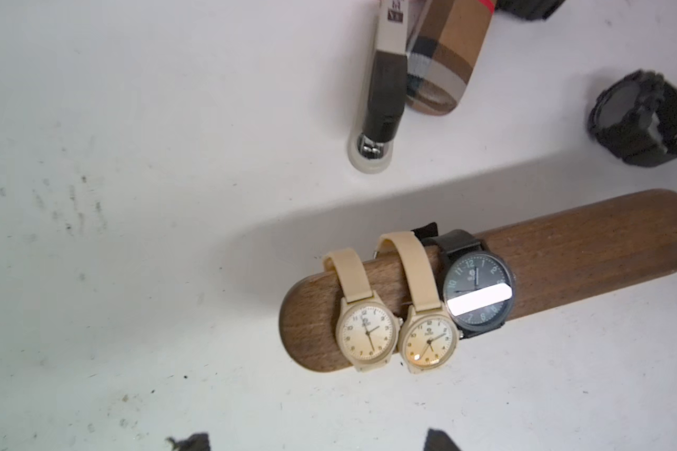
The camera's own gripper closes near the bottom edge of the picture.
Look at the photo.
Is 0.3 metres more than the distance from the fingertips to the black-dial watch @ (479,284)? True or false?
True.
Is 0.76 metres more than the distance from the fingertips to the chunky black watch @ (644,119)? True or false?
True.
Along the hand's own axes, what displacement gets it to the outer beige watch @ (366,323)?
Right: 0.023 metres, down: 0.024 metres and forward: 0.081 metres.
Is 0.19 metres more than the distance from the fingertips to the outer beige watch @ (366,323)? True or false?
True.
